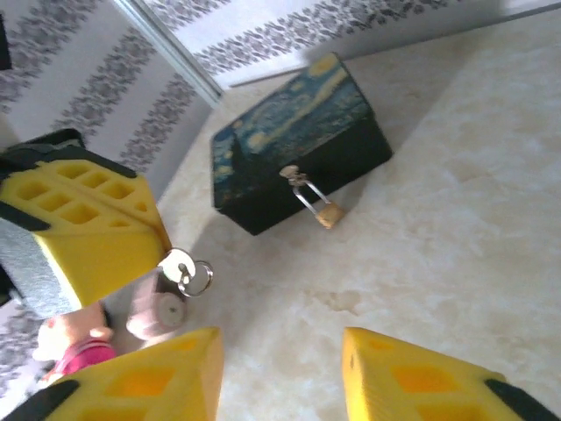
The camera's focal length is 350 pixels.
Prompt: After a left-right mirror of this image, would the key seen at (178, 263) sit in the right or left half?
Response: right

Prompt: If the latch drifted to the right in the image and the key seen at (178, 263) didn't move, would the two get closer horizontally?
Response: no

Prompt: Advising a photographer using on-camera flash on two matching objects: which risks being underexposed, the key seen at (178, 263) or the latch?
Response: the latch

